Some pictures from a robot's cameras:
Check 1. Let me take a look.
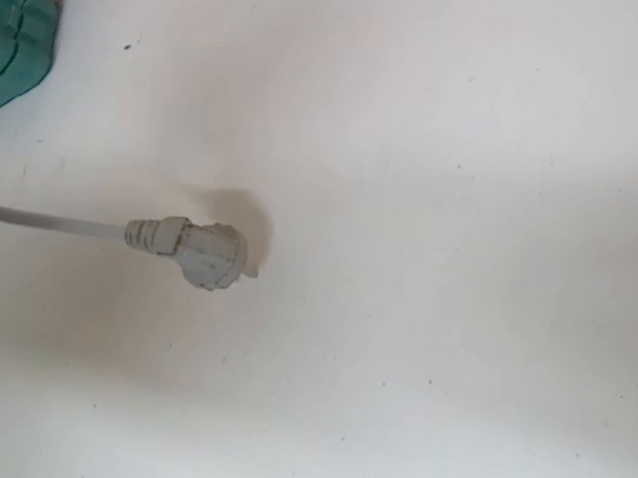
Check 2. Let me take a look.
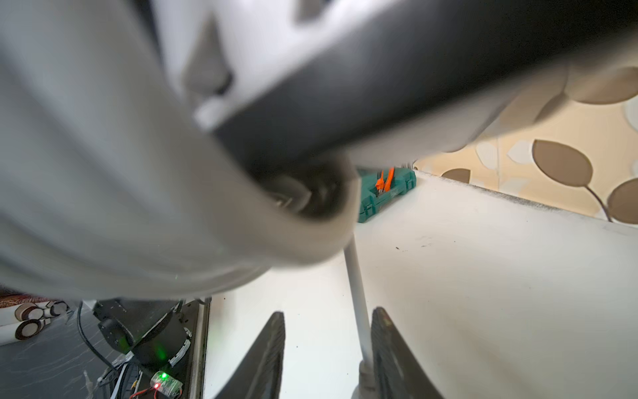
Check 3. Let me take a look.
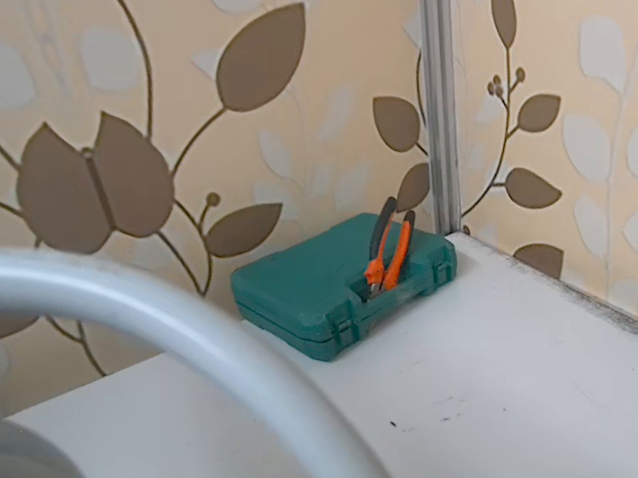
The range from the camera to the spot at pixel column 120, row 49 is 27.9 inches.
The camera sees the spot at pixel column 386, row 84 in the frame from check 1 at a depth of 11.5 inches.
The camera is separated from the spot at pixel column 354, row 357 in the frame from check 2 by 12.2 inches.
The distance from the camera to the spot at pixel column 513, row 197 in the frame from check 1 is 8.9 inches.
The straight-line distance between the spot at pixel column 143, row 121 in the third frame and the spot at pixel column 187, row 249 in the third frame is 6.0 inches.
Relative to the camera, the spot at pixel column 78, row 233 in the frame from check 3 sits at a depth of 28.7 inches.
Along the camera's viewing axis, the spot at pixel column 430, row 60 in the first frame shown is 10.9 inches out.
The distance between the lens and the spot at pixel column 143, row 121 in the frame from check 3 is 28.9 inches.
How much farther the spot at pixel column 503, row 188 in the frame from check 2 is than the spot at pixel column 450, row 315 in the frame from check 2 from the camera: 8.4 inches.
